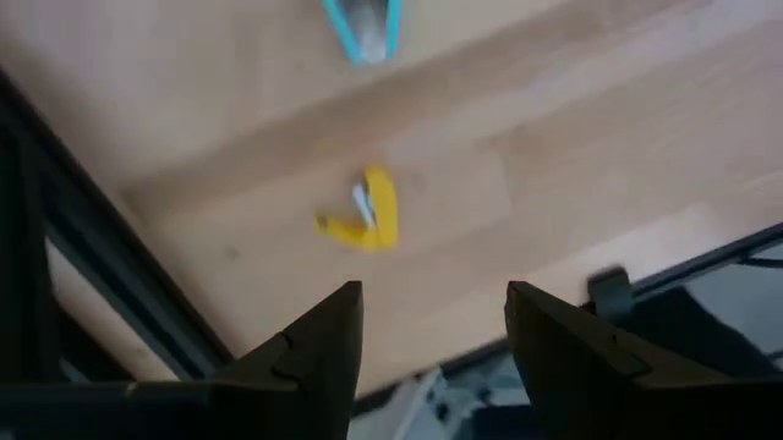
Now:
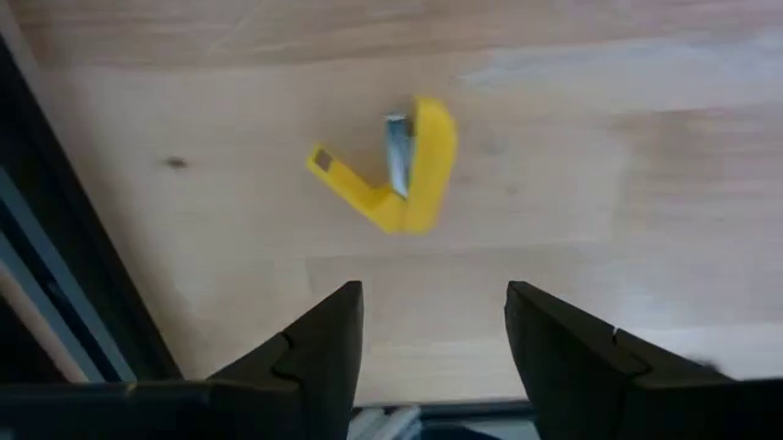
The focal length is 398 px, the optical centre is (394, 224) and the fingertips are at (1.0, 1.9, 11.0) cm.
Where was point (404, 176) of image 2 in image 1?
[371, 215]
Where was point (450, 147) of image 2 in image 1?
[392, 190]
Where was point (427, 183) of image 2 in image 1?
[386, 215]
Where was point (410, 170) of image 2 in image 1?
[373, 211]
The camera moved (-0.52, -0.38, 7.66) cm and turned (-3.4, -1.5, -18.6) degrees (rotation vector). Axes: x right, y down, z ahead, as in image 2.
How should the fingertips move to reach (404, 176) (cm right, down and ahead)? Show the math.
Match in image 1: (371, 215)
Lens distortion: small
With the camera's turn undone = (371, 215) rotated by (3.4, 1.5, 18.6) degrees = (389, 187)
Shift in x = 389 - 404 = -15 px
Pixels from centre = 389 - 394 = -5 px
Depth = (focal length · move right - pixels from centre · move ahead) / shift = (398 · (-0.52) - (-5) · 7.66) / (-15) = (-206.96 - (-38.3)) / (-15) = -168.66 / (-15) = 11.2 cm
Right of the camera = (x - centre x) · depth / focal length = (404 - 394) · 11.2 / 398 = 0.3 cm
Down from the camera = (y - centre y) · depth / focal length = (176 - 224) · 11.2 / 398 = -1.4 cm
From the fingertips = (right, down, depth) - fingertips = (0.3, -1.4, 11.2) - (1.0, 1.9, 11.0) = (-0.7, -3.3, 0.2) cm
Would closing now pinch that exact spot? no
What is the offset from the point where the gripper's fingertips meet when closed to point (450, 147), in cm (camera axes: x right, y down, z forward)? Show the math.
Match in image 1: (392, 190)
Lens distortion: small
With the camera's turn undone = (392, 190) rotated by (3.4, 1.5, 18.6) degrees = (417, 169)
Shift in x = 417 - 450 = -33 px
Pixels from centre = 417 - 394 = 23 px
Depth = (focal length · move right - pixels from centre · move ahead) / shift = (398 · (-0.52) - 23 · 7.66) / (-33) = (-206.96 - 176.18) / (-33) = -383.14 / (-33) = 11.6 cm
Right of the camera = (x - centre x) · depth / focal length = (450 - 394) · 11.6 / 398 = 1.6 cm
Down from the camera = (y - centre y) · depth / focal length = (147 - 224) · 11.6 / 398 = -2.2 cm
From the fingertips = (right, down, depth) - fingertips = (1.6, -2.2, 11.6) - (1.0, 1.9, 11.0) = (0.6, -4.1, 0.6) cm
Would closing now pinch that exact spot? no
